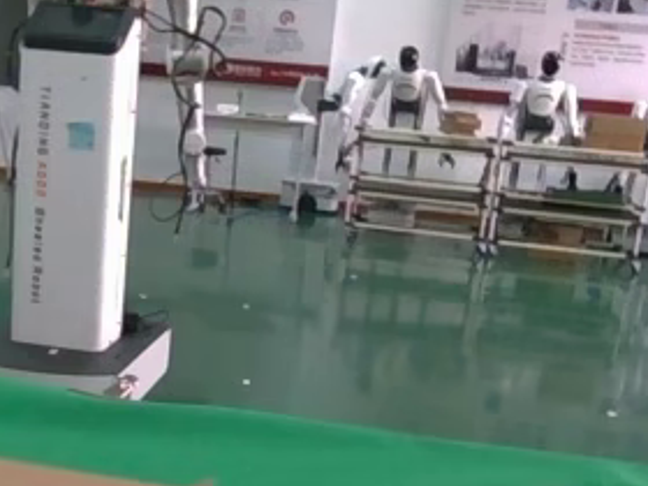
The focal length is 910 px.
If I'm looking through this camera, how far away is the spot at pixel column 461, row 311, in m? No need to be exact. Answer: roughly 4.58 m
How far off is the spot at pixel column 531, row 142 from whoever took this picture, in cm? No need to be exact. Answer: roughly 608 cm
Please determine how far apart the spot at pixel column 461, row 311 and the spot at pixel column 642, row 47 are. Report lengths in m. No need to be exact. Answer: roughly 2.91 m
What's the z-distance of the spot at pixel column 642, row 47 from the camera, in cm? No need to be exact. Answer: roughly 652 cm
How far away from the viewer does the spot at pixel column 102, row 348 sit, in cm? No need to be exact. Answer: roughly 261 cm
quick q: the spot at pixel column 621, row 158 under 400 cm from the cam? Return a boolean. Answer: false
